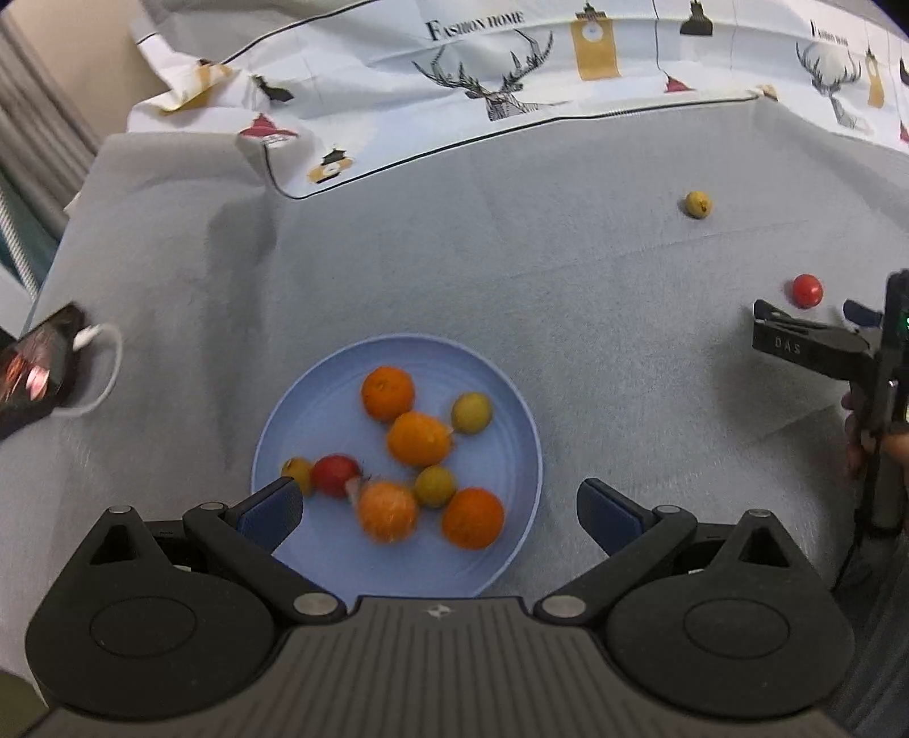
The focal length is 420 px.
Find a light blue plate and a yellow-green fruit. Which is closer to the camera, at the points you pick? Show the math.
Light blue plate: pixel (320, 416), depth ~ 30.5 cm
Yellow-green fruit: pixel (471, 411), depth ~ 27.4 cm
Compare the depths: 27.4 < 30.5
Closer to the camera: yellow-green fruit
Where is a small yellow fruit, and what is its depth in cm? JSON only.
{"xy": [699, 206], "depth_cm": 32.3}
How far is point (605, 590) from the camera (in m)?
0.063
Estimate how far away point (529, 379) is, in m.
0.303
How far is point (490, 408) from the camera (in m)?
0.278
